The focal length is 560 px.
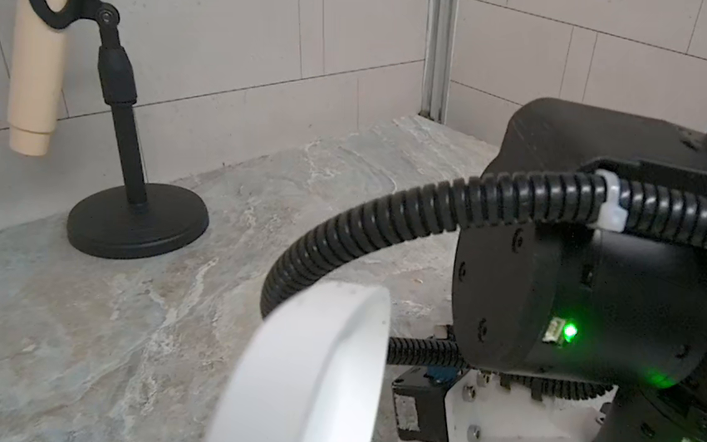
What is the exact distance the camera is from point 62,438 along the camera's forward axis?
0.370 metres

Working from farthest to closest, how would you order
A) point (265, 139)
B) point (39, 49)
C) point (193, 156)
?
point (265, 139), point (193, 156), point (39, 49)

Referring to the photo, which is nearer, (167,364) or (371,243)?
(371,243)

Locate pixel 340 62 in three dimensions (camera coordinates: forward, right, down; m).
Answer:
(0.803, -0.011, -0.202)

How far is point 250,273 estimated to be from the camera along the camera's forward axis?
518mm

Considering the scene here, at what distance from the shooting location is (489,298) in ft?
0.475

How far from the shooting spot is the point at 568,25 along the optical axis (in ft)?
2.428

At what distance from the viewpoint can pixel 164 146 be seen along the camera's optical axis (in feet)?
2.246

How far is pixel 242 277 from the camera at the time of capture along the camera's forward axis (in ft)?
1.678

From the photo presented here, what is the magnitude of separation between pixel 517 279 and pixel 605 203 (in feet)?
0.093

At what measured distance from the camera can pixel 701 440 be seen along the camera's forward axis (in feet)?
0.505

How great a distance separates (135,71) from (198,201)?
0.148 m

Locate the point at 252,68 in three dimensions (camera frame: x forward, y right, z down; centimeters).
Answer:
(72.0, -11.1, -16.9)

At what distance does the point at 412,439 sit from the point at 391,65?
70.1 cm

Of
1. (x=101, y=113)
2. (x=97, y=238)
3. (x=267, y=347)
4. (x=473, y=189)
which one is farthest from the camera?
(x=101, y=113)

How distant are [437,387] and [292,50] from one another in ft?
1.929

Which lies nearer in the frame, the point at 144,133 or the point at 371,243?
the point at 371,243

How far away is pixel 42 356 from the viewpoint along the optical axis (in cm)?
43.1

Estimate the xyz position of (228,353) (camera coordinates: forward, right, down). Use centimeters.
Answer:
(43.0, -8.5, 9.1)

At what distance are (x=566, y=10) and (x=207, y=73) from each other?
467 millimetres

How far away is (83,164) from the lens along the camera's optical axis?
0.636 m

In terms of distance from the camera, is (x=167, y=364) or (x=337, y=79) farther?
(x=337, y=79)

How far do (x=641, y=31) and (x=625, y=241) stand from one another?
0.665 meters
